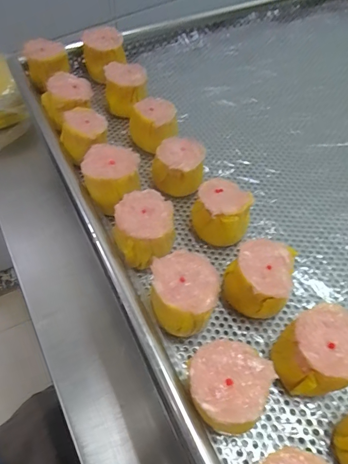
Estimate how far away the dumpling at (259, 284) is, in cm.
19.8
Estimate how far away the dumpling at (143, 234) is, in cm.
21.1
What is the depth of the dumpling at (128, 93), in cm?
29.9
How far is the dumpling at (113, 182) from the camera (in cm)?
23.0
